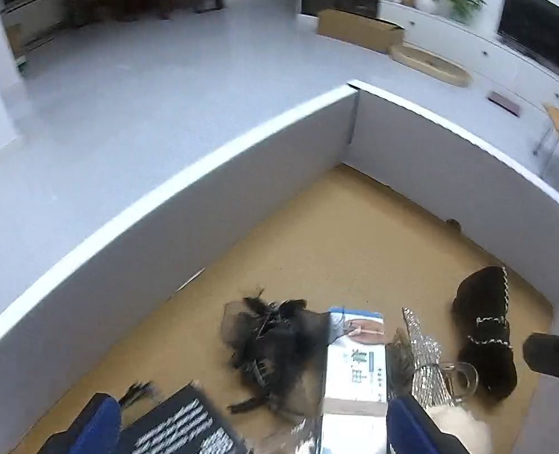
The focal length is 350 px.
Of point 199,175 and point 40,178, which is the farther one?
point 40,178

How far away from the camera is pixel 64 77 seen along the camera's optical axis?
6.691 ft

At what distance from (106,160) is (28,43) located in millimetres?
3166

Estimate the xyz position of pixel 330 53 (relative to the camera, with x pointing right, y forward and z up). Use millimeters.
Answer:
(369, 2192, 1234)

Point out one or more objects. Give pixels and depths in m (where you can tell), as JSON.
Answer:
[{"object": "white-walled cardboard box", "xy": [146, 216], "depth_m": 0.214}, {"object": "silver glitter bow", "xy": [425, 356], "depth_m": 0.218}, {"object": "black lace hair clip", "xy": [276, 345]}]

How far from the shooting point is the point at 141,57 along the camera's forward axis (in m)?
2.106

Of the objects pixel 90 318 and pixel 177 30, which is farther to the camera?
pixel 177 30

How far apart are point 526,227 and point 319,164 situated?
0.212 metres

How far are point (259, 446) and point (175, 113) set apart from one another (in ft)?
4.859

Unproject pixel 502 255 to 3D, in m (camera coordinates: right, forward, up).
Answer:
(0.211, 0.278, -0.015)

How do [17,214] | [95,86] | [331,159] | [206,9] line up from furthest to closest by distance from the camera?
1. [206,9]
2. [95,86]
3. [17,214]
4. [331,159]

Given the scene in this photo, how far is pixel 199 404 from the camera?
0.591 ft

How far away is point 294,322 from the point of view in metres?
0.238

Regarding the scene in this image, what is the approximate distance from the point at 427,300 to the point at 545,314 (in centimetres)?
12.8

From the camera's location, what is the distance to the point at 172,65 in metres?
1.921

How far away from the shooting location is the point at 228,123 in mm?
1365

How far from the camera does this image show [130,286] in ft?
0.745

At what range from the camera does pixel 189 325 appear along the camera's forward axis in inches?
9.72
